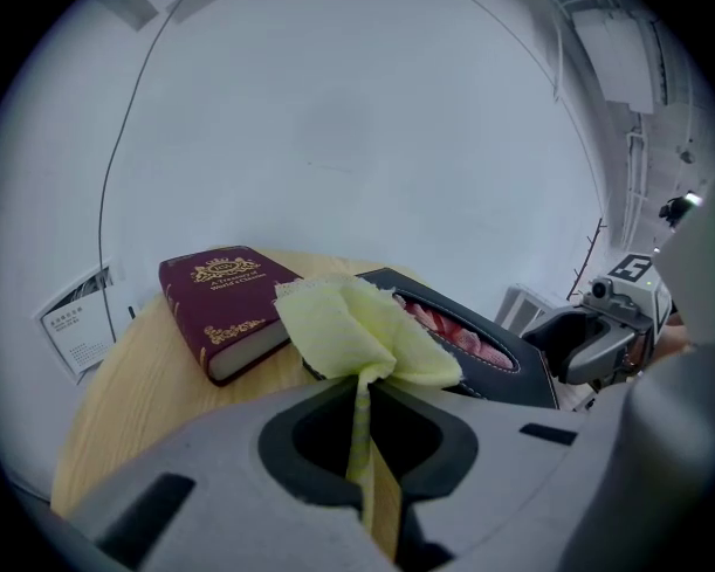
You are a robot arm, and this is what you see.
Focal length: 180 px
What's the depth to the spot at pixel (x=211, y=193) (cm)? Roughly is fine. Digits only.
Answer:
38
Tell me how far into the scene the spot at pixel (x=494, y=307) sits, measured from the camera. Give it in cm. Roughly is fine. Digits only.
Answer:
96
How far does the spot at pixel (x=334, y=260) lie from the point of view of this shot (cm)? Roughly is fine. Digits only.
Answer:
49
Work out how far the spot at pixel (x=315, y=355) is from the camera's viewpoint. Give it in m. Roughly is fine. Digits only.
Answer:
0.10
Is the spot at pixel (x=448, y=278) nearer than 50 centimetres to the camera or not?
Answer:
no
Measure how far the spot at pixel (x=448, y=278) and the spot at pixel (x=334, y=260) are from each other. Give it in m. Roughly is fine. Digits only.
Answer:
0.54
